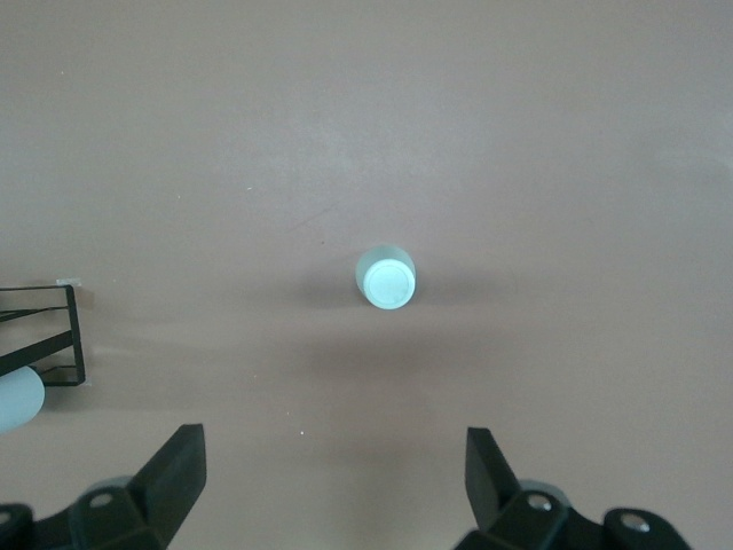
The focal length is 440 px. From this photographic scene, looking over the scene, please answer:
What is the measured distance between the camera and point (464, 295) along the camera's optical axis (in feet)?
1.884

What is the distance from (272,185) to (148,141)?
15.9 centimetres

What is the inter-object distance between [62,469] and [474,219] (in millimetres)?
647

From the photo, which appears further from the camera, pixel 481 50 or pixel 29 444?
pixel 29 444

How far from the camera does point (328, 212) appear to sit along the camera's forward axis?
55.5 cm

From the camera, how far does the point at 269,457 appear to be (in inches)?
23.74

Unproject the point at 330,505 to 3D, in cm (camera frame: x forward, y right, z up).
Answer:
(61.6, -5.5, -32.0)

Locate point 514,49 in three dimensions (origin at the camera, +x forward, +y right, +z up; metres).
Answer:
(0.529, 0.175, 0.273)

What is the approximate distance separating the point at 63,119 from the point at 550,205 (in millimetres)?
608

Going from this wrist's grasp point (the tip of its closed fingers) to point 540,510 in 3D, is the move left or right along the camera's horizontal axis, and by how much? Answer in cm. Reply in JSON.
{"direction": "right", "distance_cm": 5.0}

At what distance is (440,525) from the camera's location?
62.4 cm

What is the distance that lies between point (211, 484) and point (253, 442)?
86mm

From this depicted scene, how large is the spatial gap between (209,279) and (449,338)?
0.320m

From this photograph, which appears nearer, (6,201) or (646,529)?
(646,529)

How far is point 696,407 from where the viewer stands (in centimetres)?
60.4

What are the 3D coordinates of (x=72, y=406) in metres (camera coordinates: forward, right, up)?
(0.586, -0.396, -0.173)

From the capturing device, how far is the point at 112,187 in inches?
21.46

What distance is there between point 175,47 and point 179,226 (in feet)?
0.695

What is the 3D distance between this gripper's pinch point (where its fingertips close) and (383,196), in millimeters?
422

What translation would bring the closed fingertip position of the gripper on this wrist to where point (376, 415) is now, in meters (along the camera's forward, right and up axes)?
(0.433, 0.020, -0.127)

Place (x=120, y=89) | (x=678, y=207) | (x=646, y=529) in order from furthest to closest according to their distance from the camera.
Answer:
1. (x=678, y=207)
2. (x=120, y=89)
3. (x=646, y=529)

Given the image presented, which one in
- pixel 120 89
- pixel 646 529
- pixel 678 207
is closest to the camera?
pixel 646 529

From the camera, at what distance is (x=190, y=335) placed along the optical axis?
575 millimetres

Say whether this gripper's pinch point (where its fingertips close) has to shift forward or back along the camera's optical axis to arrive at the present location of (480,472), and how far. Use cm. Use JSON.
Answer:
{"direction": "back", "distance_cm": 3.4}

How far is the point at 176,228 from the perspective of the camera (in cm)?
55.4

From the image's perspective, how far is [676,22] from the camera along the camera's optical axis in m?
0.528
